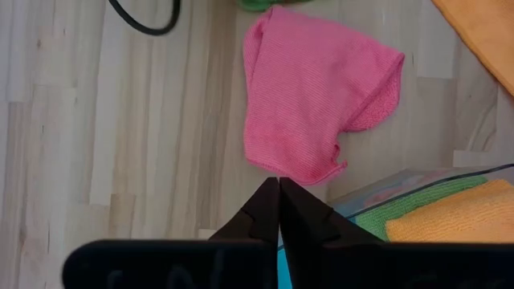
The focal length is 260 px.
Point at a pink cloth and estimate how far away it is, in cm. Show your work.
Pixel: (324, 72)
Edges: (245, 72), (373, 126)
Size in the image = sqrt((373 - 245)^2 + (126 - 72)^2) = 139 px
Real size ≈ 14.4 cm
Depth = focal length * real size / size in the image = 260 * 14.4 / 139 = 26.9 cm
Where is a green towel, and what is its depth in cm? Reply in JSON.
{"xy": [372, 219], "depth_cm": 19.8}
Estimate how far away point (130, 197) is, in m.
0.28
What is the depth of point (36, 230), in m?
0.27
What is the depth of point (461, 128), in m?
0.28
